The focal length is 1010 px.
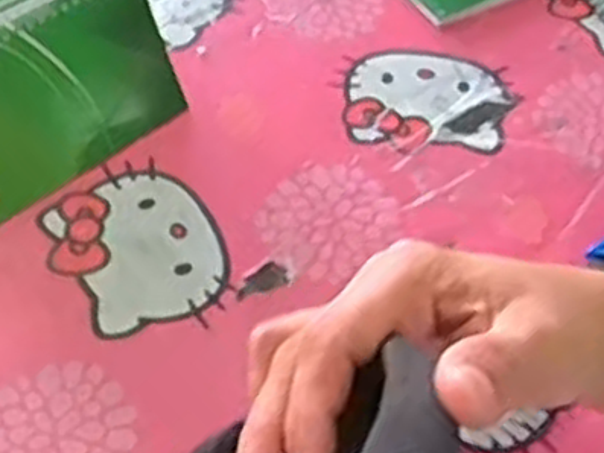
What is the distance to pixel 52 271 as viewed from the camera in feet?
1.428

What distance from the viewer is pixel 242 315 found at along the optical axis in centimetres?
43.9

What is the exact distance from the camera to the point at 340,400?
28.9 centimetres

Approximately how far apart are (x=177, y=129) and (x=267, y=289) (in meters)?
0.098

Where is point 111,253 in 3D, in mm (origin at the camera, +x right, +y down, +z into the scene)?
(-85, 11, 448)

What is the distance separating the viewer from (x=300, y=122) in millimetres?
509

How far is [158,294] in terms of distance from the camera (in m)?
0.439

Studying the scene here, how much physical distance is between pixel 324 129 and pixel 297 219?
0.189 feet

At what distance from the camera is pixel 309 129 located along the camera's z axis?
0.506 m

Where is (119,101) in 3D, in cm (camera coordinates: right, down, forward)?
(-8.7, -6.0, 47.2)

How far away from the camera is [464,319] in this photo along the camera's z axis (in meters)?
0.302

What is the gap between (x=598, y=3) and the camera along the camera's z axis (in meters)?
0.587

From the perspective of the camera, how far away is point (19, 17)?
431 millimetres

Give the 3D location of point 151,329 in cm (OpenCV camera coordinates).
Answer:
(-6.4, 4.3, 42.9)
